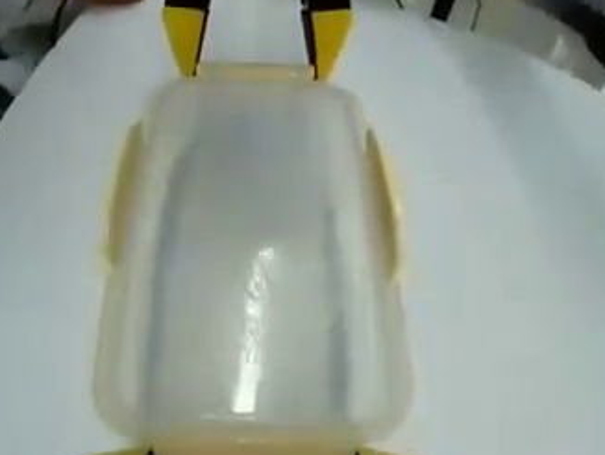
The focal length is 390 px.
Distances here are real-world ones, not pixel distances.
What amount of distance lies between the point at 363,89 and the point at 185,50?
0.216 m

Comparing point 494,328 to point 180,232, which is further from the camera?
point 494,328

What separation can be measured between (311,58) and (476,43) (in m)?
0.431

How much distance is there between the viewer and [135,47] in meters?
0.352

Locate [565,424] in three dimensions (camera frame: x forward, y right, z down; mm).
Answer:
(209, 196, 129)

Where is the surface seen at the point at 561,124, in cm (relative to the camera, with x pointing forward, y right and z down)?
(42.2, 34.3, -14.4)

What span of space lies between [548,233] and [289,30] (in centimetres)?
33.3

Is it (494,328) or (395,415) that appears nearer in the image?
(395,415)

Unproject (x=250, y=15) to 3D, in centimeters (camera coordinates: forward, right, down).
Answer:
(41.3, -5.1, -25.2)

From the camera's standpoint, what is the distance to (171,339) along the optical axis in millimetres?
176

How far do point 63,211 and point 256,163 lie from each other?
0.137 meters

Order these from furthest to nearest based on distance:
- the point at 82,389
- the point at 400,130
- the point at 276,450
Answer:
the point at 400,130 → the point at 82,389 → the point at 276,450

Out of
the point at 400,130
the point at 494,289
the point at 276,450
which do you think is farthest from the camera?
the point at 400,130

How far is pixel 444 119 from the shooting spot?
35.5cm

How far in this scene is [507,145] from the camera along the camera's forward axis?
35.7 centimetres

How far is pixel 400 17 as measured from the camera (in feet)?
1.577

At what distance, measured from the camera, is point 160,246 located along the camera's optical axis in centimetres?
19.9

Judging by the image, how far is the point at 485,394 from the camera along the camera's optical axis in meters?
0.213

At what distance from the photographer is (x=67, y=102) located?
0.294 metres

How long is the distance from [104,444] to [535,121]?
51.8cm

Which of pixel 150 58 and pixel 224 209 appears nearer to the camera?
pixel 224 209

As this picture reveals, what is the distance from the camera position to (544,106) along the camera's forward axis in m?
0.435

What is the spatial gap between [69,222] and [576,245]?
42.0 cm
